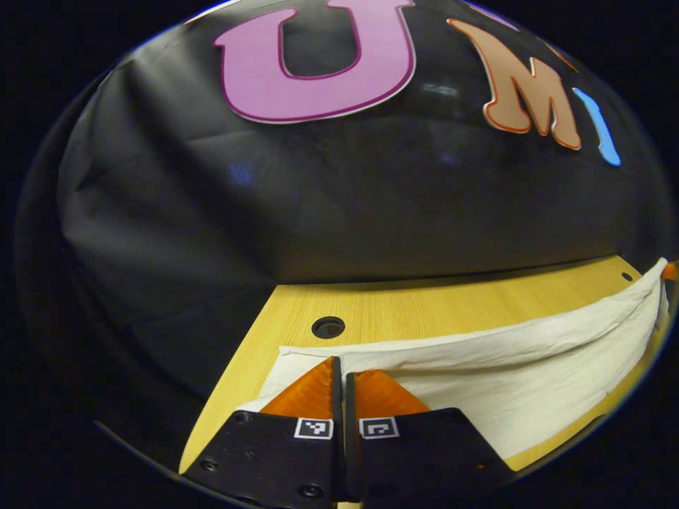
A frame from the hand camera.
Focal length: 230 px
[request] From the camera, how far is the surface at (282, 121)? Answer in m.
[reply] 0.228 m.
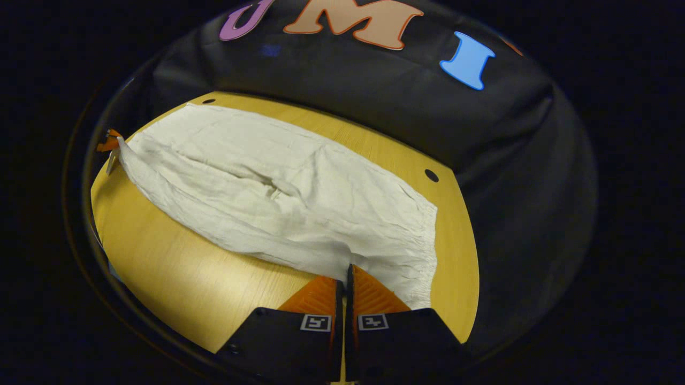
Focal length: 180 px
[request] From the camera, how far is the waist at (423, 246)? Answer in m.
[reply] 0.283 m.
